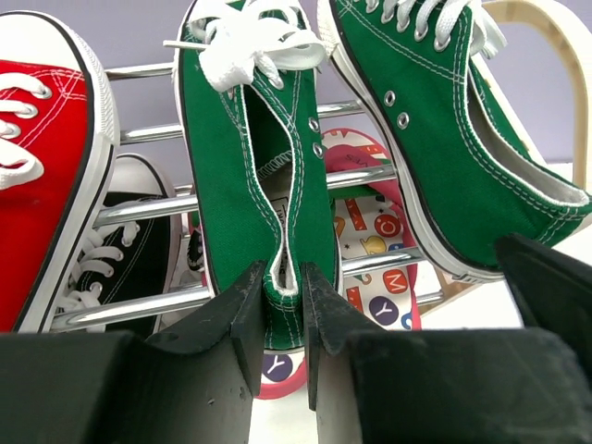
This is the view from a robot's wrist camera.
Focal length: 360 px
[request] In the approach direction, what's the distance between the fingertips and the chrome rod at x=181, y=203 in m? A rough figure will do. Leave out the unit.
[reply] 0.06
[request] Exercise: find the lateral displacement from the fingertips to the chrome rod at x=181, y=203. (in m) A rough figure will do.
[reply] left: 0.06
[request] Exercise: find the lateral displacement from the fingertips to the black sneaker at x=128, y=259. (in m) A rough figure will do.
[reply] left: 0.14
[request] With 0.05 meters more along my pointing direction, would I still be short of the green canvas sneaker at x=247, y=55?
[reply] yes
